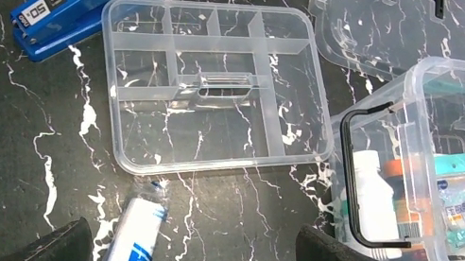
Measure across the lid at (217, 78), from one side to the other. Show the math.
Physical size ~ 15.9 cm
Edges: (212, 4), (224, 167)
Size in pixels = sqrt((224 - 212)**2 + (167 - 4)**2) = 163 px
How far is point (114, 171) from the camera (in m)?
0.316
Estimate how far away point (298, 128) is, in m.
0.371
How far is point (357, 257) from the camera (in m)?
0.105
